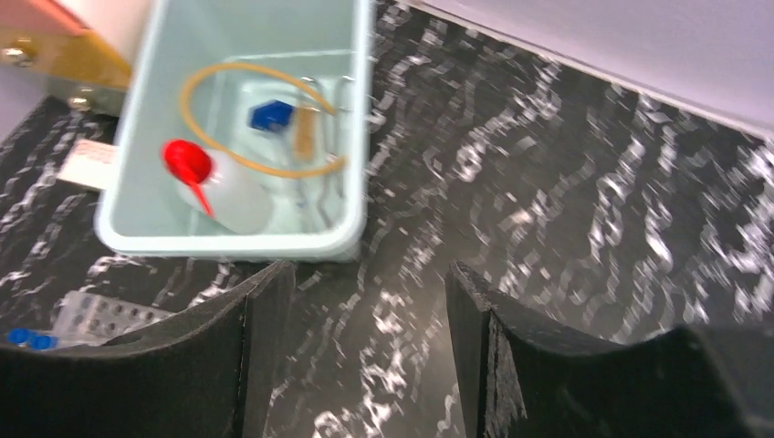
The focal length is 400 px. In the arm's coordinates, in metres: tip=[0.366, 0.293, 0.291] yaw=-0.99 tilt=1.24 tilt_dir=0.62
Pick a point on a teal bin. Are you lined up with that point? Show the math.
Teal bin: pixel (299, 36)
Where the gripper would land if lowered straight down: (409, 336)
Offset right in the image ≈ -0.112 m
Offset up in the image ≈ 0.329 m
Image right, in the arm's axes = (cos(yaw), sin(yaw)) = (cos(-0.99), sin(-0.99)) = (0.549, -0.836)
Image up, in the arm's axes = (-sin(yaw), cos(yaw)) = (0.836, 0.549)
Move = offset right × image right + offset up × image up = -0.112 × (0.549, -0.836) + 0.329 × (0.836, 0.549) = (0.214, 0.274) m
New position = tip + move = (0.366, 0.293) + (0.214, 0.274) = (0.580, 0.567) m
Distance to move = √(0.214² + 0.274²) = 0.348 m
Lined up (within 0.02 m)? 0.348 ≥ 0.02, so no
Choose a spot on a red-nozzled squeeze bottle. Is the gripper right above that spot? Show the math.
Red-nozzled squeeze bottle: pixel (218, 189)
Where the gripper would land if lowered straight down: (409, 336)
Offset right in the image ≈ -0.164 m
Offset up in the image ≈ 0.123 m
Image right, in the arm's axes = (cos(yaw), sin(yaw)) = (cos(-0.99), sin(-0.99)) = (0.549, -0.836)
Image up, in the arm's axes = (-sin(yaw), cos(yaw)) = (0.836, 0.549)
Move = offset right × image right + offset up × image up = -0.164 × (0.549, -0.836) + 0.123 × (0.836, 0.549) = (0.013, 0.205) m
New position = tip + move = (0.366, 0.293) + (0.013, 0.205) = (0.379, 0.498) m
Distance to move = √(0.013² + 0.205²) = 0.205 m
Lined up (within 0.02 m)? 0.205 ≥ 0.02, so no
